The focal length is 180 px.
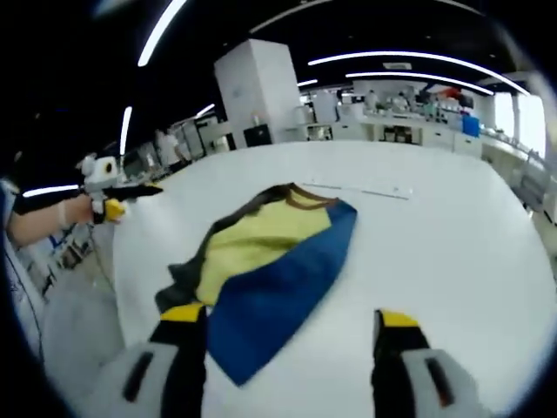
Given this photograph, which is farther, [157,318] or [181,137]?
[181,137]

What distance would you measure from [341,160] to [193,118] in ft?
20.78

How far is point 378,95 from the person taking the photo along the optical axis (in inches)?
173.37

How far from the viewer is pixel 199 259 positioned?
0.26m

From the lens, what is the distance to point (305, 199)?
0.42 meters

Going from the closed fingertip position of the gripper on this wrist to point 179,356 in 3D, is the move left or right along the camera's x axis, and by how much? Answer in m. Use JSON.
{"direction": "left", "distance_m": 0.057}

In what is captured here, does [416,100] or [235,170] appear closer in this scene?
[235,170]

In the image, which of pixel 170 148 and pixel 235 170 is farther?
pixel 170 148

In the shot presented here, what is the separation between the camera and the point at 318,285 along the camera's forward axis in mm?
212

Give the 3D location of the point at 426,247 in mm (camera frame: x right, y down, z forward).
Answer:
(219, 37, 228)

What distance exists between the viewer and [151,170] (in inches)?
168.91

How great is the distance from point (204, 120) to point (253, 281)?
259.37 inches

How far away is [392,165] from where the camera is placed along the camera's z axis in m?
0.52

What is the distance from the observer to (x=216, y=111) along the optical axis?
2.87m

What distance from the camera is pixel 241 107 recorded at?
2559mm

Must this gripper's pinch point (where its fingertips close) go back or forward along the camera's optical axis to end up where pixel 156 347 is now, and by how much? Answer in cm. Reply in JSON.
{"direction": "back", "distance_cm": 7.4}

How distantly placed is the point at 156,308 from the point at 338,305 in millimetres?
296

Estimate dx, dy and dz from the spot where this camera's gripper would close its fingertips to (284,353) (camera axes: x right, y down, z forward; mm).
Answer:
(-15, 83, 35)

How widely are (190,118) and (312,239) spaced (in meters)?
6.59

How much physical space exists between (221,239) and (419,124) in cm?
264.5

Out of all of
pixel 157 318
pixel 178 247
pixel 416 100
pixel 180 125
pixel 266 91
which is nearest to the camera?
pixel 157 318

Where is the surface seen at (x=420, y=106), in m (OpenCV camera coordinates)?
(4.017, -3.556, 3.529)

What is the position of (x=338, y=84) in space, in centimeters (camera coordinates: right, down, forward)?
(174.7, -482.0, 477.6)

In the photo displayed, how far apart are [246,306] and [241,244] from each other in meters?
0.11

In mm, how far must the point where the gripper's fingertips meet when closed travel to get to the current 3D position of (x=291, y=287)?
84

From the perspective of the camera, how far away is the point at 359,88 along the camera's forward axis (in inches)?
181.18

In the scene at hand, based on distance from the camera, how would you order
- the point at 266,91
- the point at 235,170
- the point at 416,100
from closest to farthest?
the point at 235,170 < the point at 266,91 < the point at 416,100
